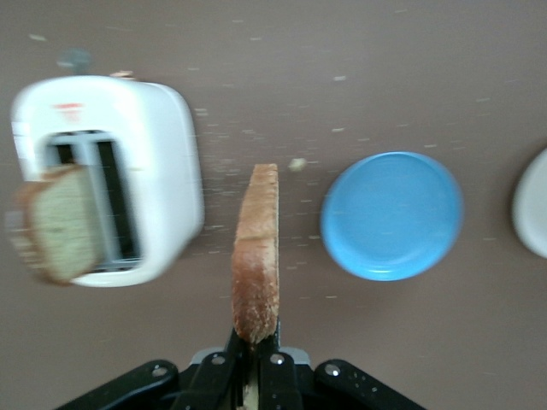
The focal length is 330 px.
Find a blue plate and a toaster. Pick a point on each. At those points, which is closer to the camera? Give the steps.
Blue plate: pixel (391, 213), depth ≈ 50.1 cm
Toaster: pixel (126, 128), depth ≈ 31.7 cm
Compare the depths: 31.7 < 50.1
Answer: toaster
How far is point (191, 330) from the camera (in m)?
0.567
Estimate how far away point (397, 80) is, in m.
0.455
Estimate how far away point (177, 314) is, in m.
0.558
